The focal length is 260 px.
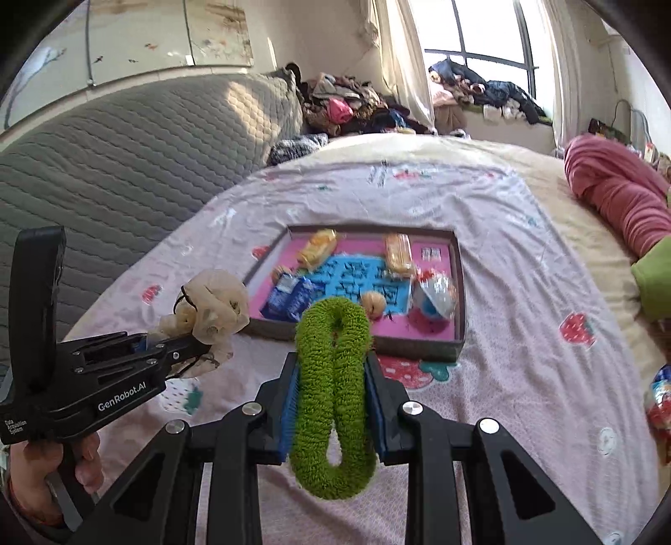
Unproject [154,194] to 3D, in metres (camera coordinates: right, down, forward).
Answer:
(-0.569, -0.313, 0.629)

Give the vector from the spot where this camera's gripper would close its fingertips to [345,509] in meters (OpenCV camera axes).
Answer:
(0.009, 0.135, 0.022)

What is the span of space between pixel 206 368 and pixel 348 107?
189.2 centimetres

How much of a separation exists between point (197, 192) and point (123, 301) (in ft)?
1.794

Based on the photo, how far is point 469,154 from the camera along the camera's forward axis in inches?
34.99

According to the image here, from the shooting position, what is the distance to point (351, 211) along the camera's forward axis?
0.524 meters

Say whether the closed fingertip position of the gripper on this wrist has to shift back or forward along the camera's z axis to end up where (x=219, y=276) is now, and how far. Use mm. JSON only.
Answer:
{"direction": "forward", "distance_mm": 59}

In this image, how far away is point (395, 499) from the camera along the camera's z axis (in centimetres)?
15.1

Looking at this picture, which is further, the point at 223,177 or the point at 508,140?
the point at 508,140

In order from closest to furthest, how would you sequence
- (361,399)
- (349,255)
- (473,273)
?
(361,399)
(473,273)
(349,255)

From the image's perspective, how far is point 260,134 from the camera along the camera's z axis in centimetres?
107.7

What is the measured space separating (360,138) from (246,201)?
99.8cm

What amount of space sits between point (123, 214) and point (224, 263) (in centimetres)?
43.8

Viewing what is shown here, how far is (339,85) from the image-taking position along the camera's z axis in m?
1.511

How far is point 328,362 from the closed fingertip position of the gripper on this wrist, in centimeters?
2.6

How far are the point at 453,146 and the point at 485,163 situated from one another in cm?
30.4

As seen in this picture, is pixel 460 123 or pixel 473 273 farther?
pixel 460 123

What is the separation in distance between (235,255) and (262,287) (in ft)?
0.453

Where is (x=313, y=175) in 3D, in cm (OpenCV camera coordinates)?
(-6.1, -37.5, 76.0)

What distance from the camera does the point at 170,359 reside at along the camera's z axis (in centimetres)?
14.0

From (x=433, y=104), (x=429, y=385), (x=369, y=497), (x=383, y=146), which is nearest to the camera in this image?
(x=369, y=497)

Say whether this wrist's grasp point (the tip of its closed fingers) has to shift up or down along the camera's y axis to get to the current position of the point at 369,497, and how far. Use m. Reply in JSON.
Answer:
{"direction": "down", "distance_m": 0.128}

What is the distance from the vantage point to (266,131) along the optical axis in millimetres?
1115

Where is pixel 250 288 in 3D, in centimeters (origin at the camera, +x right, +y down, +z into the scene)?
(-12.7, -0.7, 38.1)

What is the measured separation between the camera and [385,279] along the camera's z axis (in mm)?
363

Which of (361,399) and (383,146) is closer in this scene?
(361,399)

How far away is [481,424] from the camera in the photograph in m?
0.062
